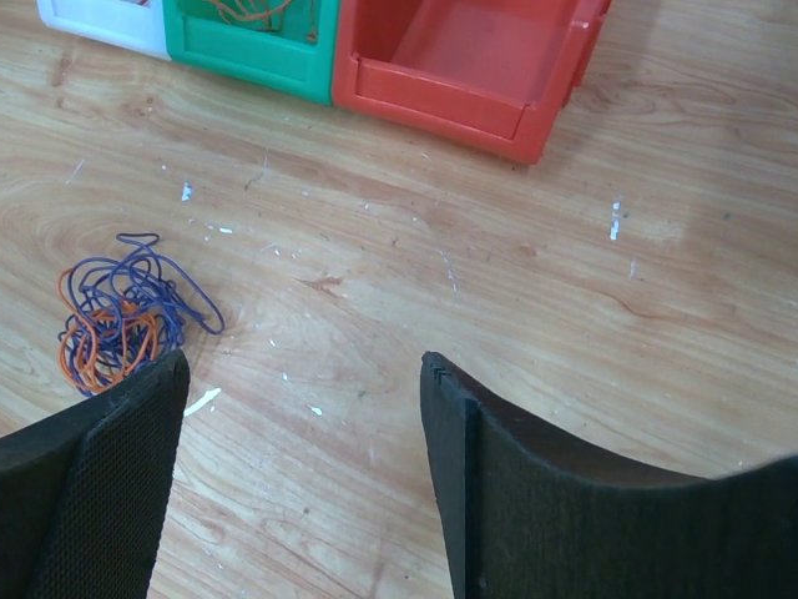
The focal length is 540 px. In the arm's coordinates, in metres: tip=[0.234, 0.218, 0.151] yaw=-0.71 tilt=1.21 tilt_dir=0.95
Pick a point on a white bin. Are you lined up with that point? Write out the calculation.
White bin: pixel (120, 24)
Going straight down, the gripper lands at: (379, 420)
Offset right in the image ~ -0.159 m
Offset up in the image ~ 0.256 m
Image right, in the arm's axes = (cos(yaw), sin(yaw)) = (cos(-0.71), sin(-0.71)) = (0.758, -0.652)
Image up, in the arm's axes = (-sin(yaw), cos(yaw)) = (0.652, 0.758)
Move = offset right * image right + offset up * image up = -0.159 * (0.758, -0.652) + 0.256 * (0.652, 0.758) = (0.046, 0.298) m
New position = tip + move = (0.234, 0.218) + (0.046, 0.298) = (0.280, 0.516) m
Distance to move = sqrt(0.046**2 + 0.298**2) = 0.302 m
Lined up (within 0.02 m)? 0.302 >= 0.02, so no
